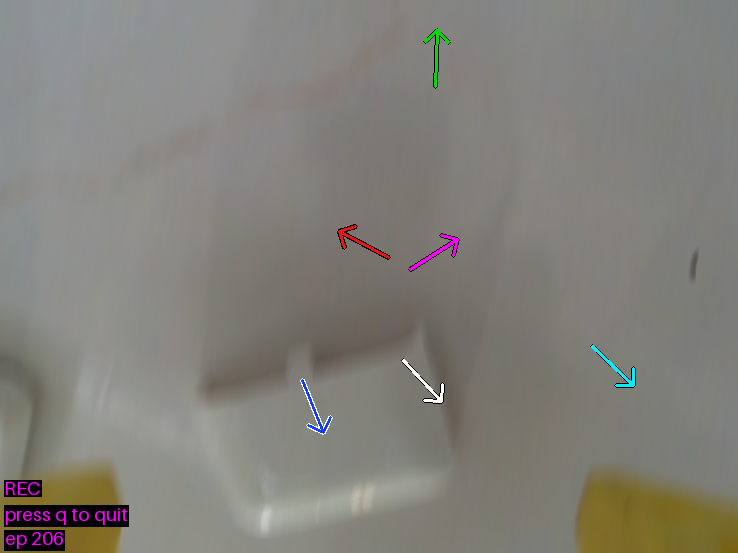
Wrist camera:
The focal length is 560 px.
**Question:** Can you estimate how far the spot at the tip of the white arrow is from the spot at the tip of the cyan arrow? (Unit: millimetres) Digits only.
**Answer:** 44

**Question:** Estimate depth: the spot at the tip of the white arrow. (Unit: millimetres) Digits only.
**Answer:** 126

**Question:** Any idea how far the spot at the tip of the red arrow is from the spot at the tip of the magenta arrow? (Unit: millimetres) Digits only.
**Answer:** 25

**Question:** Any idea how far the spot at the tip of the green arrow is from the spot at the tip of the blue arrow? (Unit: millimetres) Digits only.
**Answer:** 87

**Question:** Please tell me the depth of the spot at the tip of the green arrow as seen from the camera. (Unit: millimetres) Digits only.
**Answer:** 111

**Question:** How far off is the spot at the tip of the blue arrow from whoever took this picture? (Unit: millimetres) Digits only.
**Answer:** 124

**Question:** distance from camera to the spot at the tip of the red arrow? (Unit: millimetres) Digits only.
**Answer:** 120

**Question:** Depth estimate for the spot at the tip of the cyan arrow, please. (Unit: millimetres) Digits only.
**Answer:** 129

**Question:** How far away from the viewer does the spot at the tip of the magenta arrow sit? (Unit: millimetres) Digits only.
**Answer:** 121

